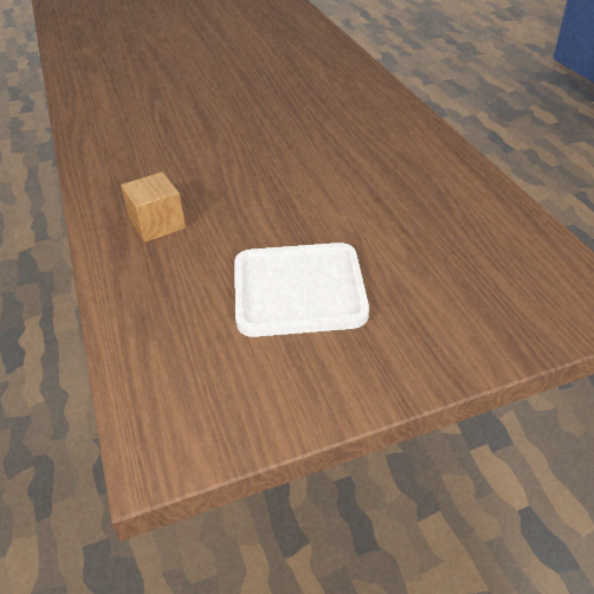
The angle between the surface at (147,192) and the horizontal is 0 deg.
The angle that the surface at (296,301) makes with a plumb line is 90 deg.
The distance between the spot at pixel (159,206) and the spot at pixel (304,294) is 18.4 cm.
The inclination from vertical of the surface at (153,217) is 0 deg.
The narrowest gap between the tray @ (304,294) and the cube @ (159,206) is 8.6 cm.
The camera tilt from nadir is 46 deg.
